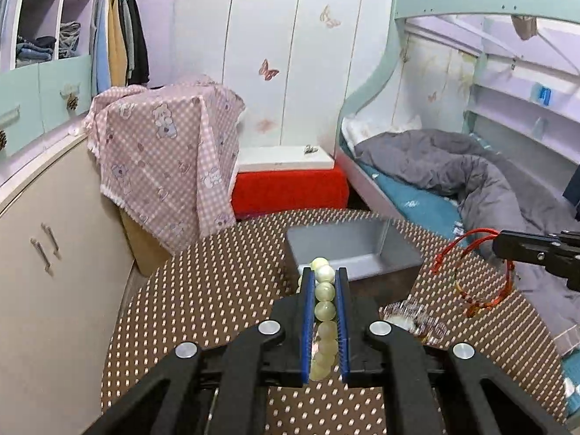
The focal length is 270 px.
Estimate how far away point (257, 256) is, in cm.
36.6
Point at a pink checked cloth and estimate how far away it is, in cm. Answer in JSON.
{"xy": [164, 147], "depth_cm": 83.4}
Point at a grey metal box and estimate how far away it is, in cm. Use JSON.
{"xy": [384, 273], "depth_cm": 27.1}
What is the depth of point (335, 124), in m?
1.766
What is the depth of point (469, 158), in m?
1.091
